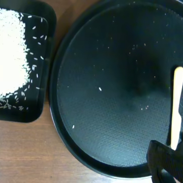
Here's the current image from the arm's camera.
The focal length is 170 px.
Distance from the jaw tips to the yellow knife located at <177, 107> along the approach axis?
230 millimetres
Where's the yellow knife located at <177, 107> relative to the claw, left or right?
right
